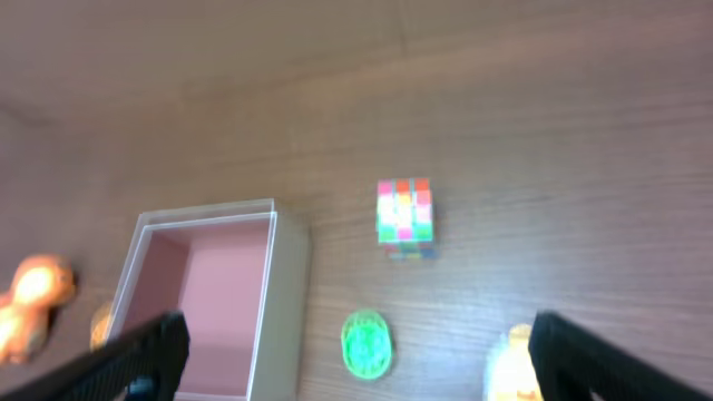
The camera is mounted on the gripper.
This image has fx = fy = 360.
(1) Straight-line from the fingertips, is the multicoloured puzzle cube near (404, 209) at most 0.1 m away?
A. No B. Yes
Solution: A
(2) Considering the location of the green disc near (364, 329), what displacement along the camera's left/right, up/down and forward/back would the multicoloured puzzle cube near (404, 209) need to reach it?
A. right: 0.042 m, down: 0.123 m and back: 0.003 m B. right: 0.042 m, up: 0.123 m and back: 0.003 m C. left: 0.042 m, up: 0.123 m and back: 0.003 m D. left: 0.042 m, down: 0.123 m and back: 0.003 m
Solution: D
